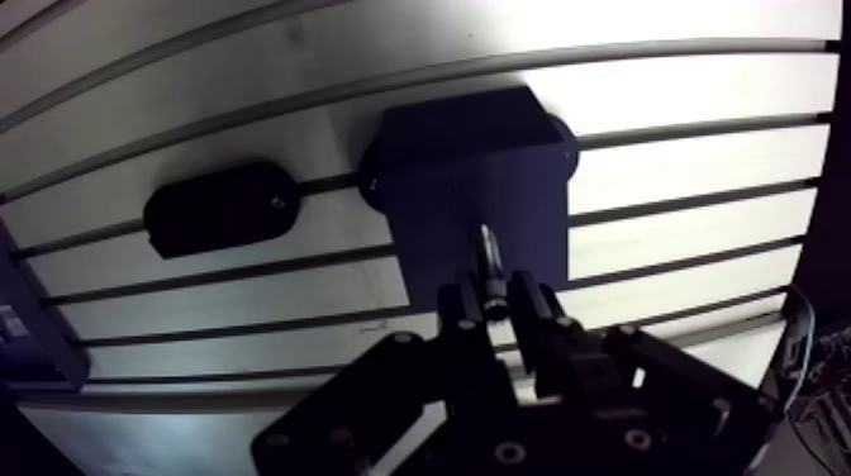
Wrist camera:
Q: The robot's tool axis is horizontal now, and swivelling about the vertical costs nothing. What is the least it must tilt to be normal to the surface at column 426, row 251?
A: 90°
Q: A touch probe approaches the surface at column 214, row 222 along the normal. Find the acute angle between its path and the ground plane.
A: 77°
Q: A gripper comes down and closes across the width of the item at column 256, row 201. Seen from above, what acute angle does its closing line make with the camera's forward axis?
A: 8°
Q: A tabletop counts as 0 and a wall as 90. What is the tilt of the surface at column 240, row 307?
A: 0°
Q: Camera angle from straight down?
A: 34°
